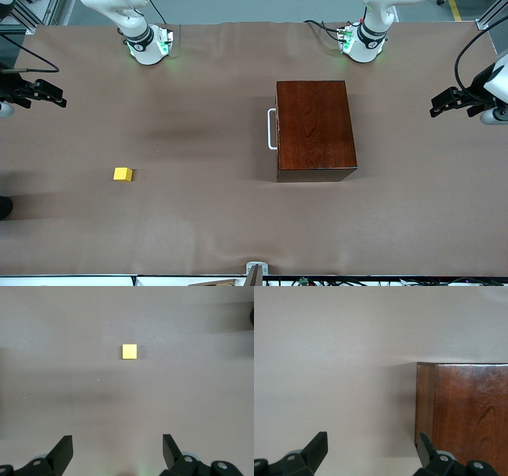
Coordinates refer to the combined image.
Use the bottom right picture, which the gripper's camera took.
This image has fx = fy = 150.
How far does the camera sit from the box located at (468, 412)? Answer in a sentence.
The box located at (468, 412) appears at a camera distance of 411 millimeters.

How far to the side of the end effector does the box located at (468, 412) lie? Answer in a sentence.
The lateral move that lines the hand up with the box located at (468, 412) is 242 millimeters to the right.

